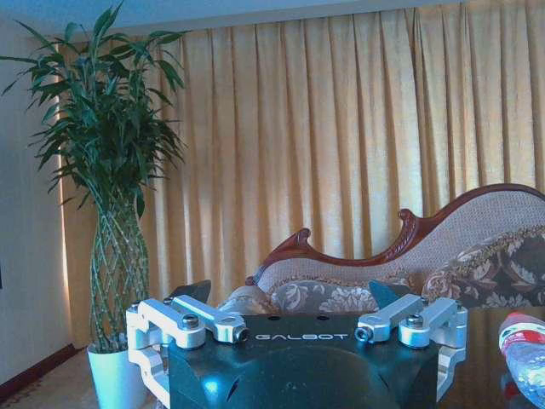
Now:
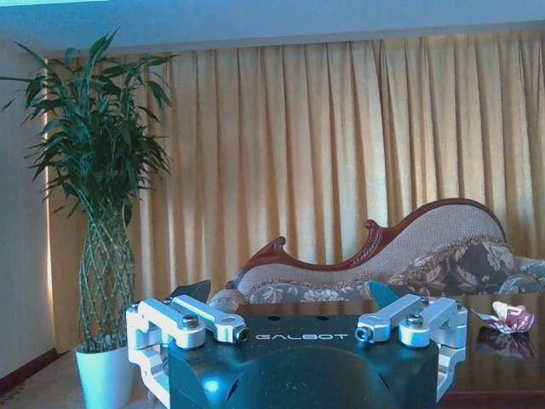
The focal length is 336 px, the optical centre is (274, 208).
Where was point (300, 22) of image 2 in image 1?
out of view
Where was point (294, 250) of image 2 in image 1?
[319, 243]
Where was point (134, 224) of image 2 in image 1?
[148, 216]
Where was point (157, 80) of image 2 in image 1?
[170, 60]
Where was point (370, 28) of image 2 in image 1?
out of view
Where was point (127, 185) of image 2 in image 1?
[138, 173]
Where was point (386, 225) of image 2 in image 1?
[421, 215]
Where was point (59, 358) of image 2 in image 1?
[76, 353]
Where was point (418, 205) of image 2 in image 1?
[457, 193]
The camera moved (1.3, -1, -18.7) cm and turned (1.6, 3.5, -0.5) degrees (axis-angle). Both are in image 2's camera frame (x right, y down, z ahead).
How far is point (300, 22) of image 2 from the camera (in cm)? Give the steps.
Same point in image 1: out of view, so can't triangulate
Estimated depth: about 221.0 cm
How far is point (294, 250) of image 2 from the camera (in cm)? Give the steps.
Same point in image 1: (319, 243)
Lens distortion: small
With the camera's turn undone = (319, 243) rotated by (-1.6, -3.5, 0.5) degrees = (298, 253)
Parallax in x = 298 - 294 = 4 px, too small to triangulate
Estimated depth: about 259.1 cm
